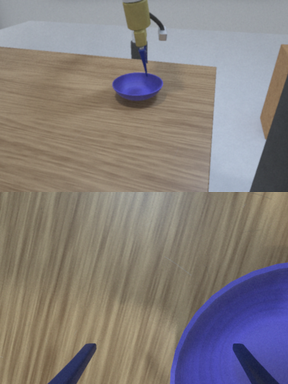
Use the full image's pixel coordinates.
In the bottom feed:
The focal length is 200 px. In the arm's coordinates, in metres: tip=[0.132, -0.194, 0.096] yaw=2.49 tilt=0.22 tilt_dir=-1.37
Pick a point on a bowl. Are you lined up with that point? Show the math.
Bowl: pixel (277, 328)
Where the gripper would land: (175, 321)
Offset right in the image: about 0.079 m
Offset up in the image: about 0.000 m
Image right, in the arm's axes = (cos(yaw), sin(yaw)) = (cos(2.49), sin(2.49)) = (-0.795, 0.606)
Image up, in the arm's axes = (-sin(yaw), cos(yaw)) = (-0.606, -0.795)
Move = offset right * image right + offset up * image up = 0.079 * (-0.795, 0.606) + 0.000 * (-0.606, -0.795) = (-0.063, 0.048) m
Goal = tip + move = (0.132, -0.194) + (-0.063, 0.048) = (0.069, -0.146) m
Length of the move = sqrt((-0.063)^2 + 0.048^2) = 0.079 m
Lined up (within 0.02 m)? 0.079 >= 0.02, so no
